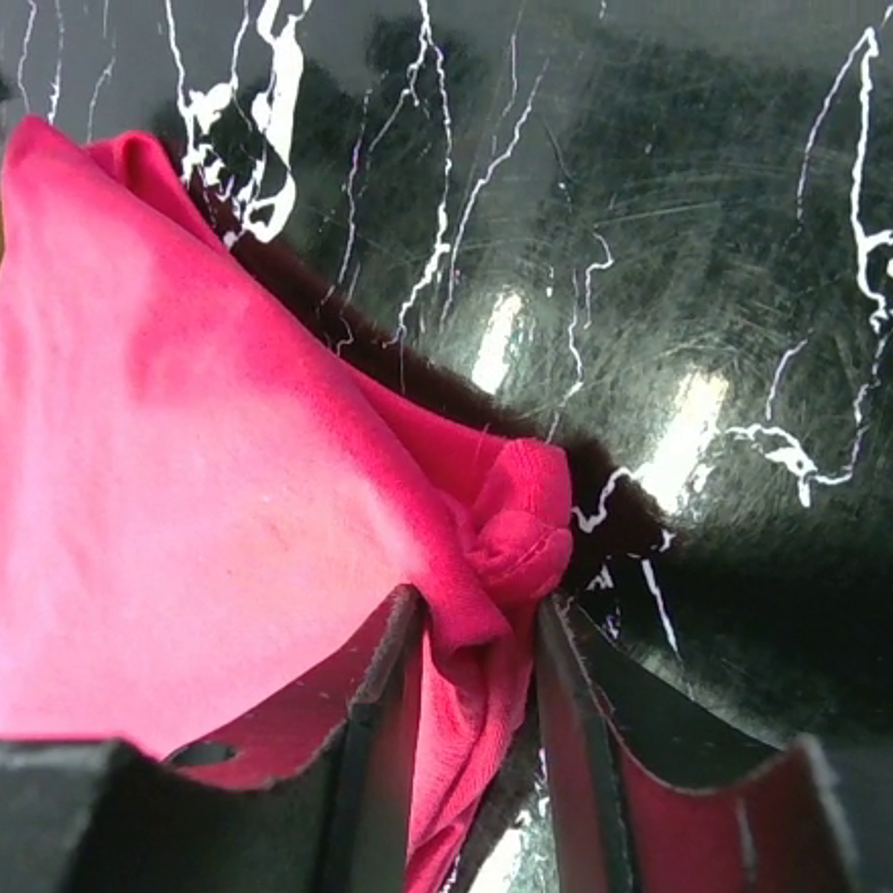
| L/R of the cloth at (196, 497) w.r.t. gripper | Left |
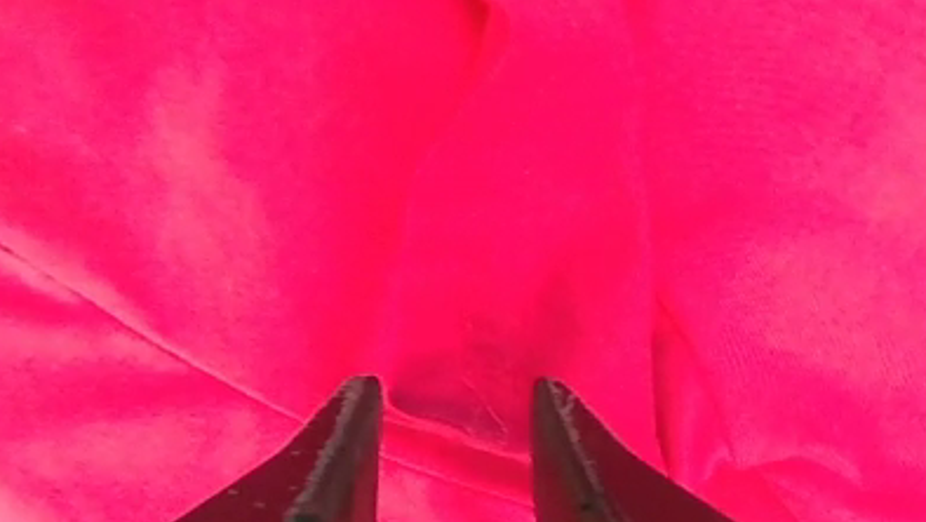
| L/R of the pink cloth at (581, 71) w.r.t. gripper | Right |
